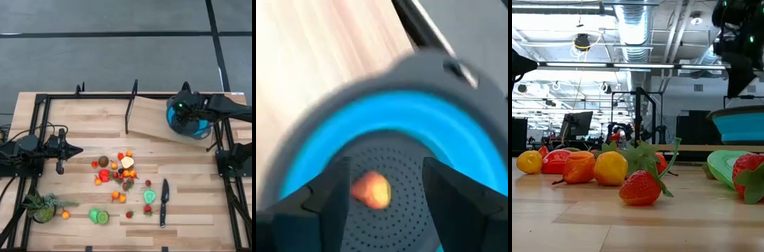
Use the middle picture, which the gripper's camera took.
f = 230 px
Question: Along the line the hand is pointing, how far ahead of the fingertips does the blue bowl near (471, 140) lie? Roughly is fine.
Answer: 8 cm

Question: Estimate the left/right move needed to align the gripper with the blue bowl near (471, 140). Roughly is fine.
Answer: Right: 8 cm

